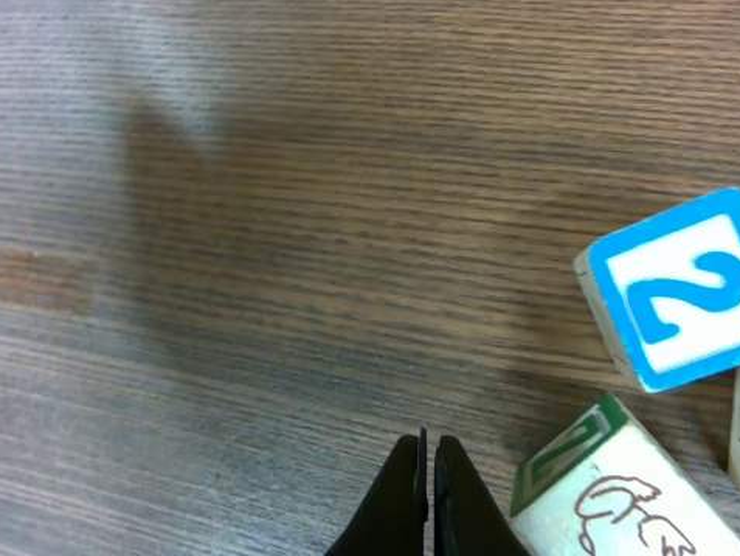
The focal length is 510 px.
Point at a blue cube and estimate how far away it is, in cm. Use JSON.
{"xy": [691, 297], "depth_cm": 8.9}
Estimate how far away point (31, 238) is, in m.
0.156
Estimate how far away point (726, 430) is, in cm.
11.3
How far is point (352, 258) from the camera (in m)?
0.134
